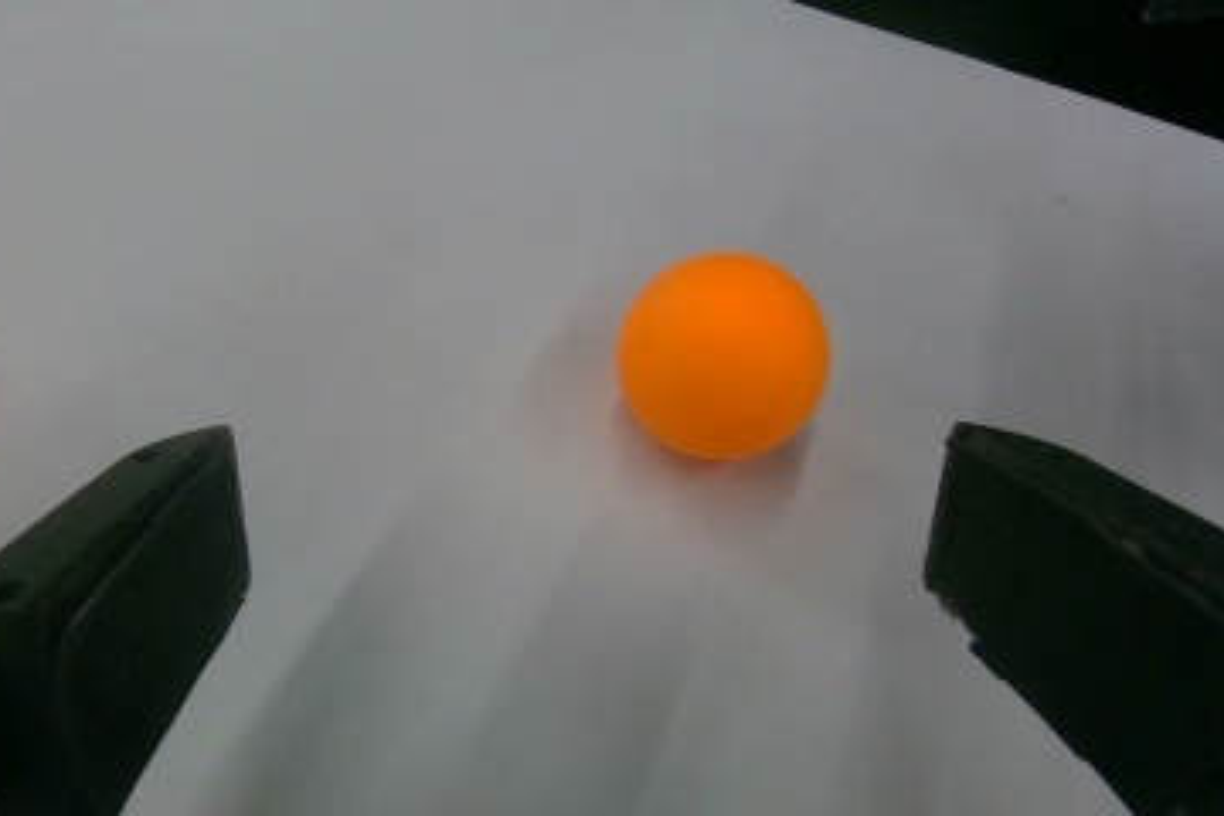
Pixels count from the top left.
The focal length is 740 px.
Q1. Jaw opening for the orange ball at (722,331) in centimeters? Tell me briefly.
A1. 3.7 cm or so.

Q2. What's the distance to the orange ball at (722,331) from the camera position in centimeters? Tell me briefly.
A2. Approximately 12.8 cm.

